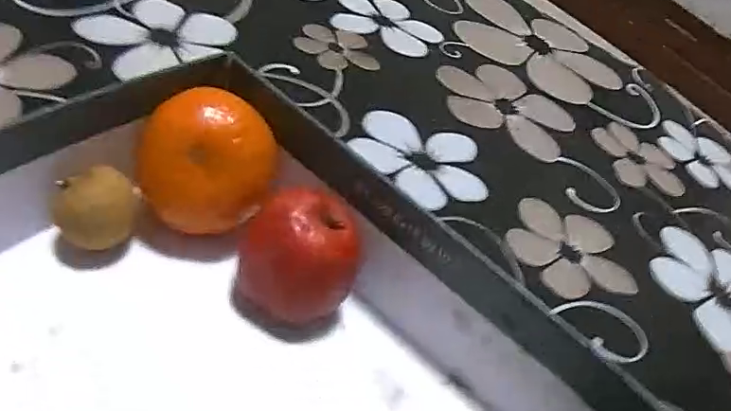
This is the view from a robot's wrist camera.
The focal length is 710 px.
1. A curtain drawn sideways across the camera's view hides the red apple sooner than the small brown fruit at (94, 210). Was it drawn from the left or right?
Right
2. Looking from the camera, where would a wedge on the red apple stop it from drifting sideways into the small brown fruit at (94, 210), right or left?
Left
